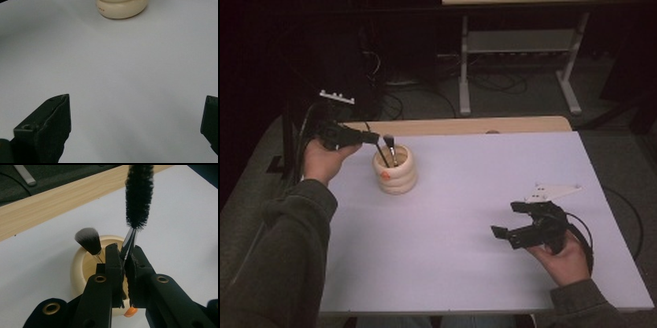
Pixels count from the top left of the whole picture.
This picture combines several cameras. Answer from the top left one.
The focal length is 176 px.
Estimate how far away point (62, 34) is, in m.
0.33
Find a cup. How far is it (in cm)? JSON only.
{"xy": [121, 4], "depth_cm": 30.1}
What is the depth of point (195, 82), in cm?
21.9
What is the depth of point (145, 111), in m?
0.20
